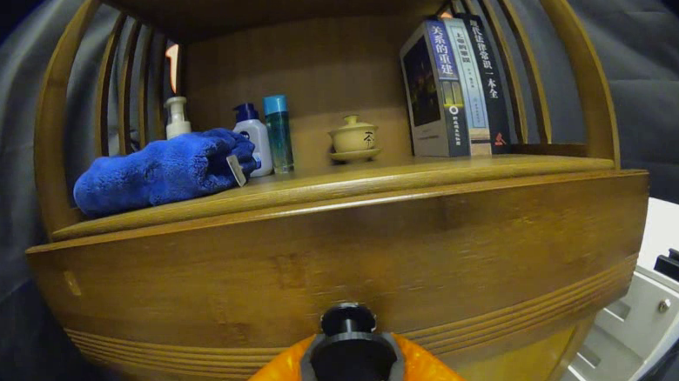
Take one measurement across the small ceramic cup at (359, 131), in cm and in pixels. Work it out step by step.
True size ≈ 6.8 cm
Edge pixels: (330, 135), (376, 130)
Size in the image = sqrt((376 - 330)^2 + (135 - 130)^2) = 46 px
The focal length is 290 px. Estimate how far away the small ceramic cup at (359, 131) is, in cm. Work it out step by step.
Depth = focal length * true size / size in the image = 290 * 6.8 / 46 = 42.9 cm
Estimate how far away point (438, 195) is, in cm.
15.8
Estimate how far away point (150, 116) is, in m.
0.316
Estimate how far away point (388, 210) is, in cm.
15.5
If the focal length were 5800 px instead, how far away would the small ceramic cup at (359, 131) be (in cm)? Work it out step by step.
Depth = focal length * true size / size in the image = 5800 * 6.8 / 46 = 857.4 cm
